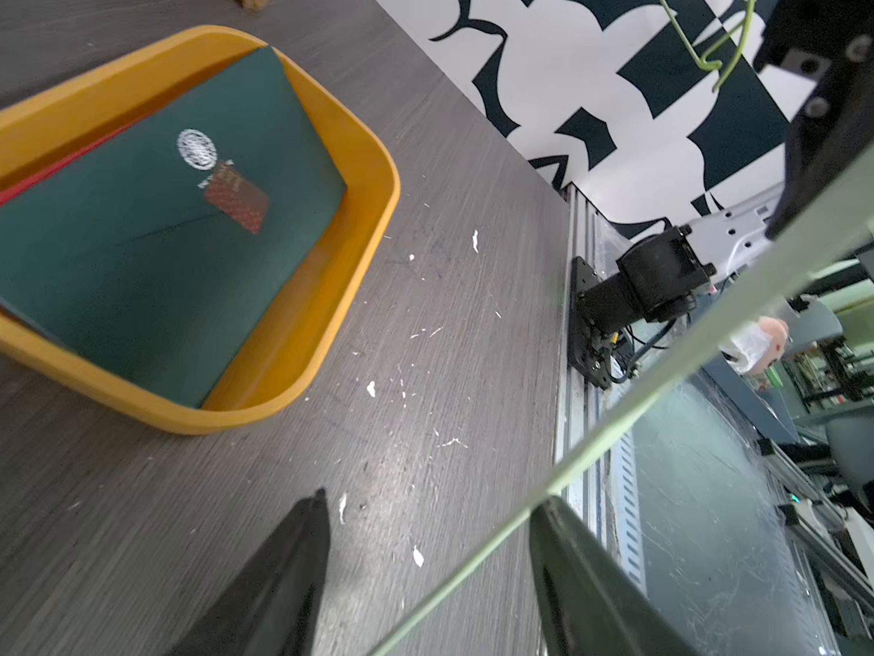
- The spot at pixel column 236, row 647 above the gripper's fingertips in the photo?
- no
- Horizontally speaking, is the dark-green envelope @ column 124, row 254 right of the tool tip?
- no
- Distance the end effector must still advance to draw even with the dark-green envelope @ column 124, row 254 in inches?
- approximately 4.0 inches
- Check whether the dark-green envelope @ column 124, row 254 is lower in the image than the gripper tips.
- no
